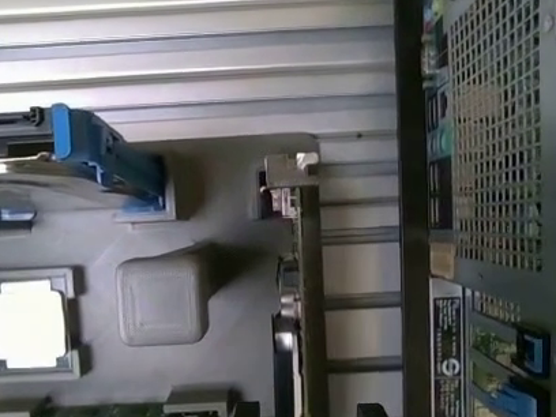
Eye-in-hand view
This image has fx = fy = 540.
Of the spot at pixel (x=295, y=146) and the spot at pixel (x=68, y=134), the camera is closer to the spot at pixel (x=68, y=134).
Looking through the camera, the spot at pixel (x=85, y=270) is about 31 cm away.
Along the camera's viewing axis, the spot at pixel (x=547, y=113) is 17 cm out.
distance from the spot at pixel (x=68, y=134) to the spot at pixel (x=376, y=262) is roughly 21 cm
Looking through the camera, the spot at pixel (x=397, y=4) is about 31 cm away.
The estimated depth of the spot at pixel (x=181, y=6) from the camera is 32 cm.
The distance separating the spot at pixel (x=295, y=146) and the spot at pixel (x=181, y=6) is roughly 11 cm.
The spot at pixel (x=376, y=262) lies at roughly 32 cm from the camera.
